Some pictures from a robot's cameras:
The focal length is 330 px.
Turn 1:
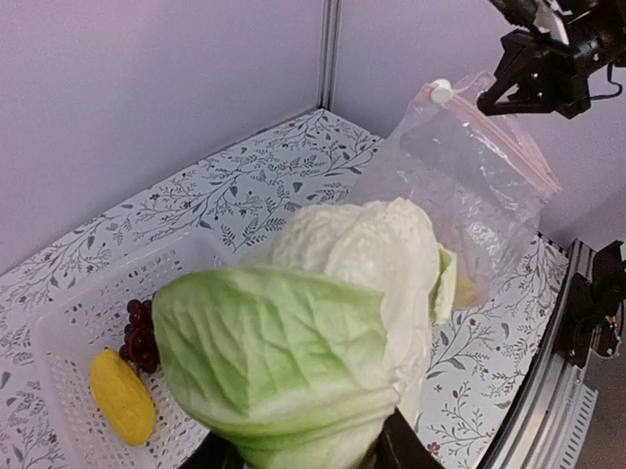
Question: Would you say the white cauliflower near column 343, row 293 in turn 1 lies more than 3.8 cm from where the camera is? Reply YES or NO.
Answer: YES.

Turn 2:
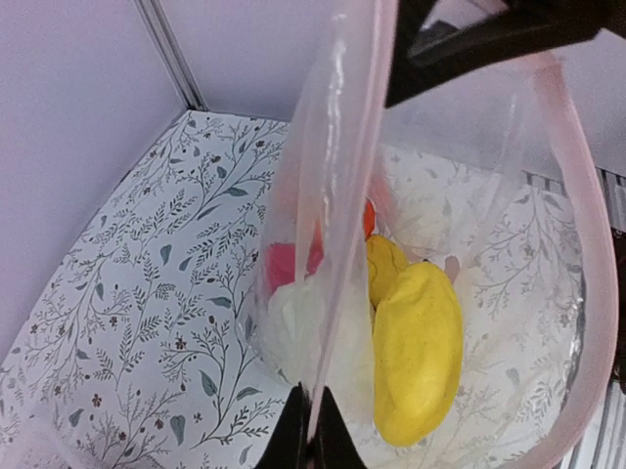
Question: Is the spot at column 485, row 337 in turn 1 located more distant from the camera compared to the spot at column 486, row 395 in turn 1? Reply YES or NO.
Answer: YES.

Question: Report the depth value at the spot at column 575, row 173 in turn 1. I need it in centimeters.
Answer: 51.9

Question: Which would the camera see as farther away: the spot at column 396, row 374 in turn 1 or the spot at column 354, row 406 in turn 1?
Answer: spot at column 396, row 374 in turn 1

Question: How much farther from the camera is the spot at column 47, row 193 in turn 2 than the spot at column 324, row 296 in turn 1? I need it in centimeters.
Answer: 35.1

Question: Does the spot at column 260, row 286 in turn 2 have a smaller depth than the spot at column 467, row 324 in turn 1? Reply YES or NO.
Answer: YES.

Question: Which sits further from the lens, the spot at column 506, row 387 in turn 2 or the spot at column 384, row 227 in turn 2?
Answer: spot at column 384, row 227 in turn 2

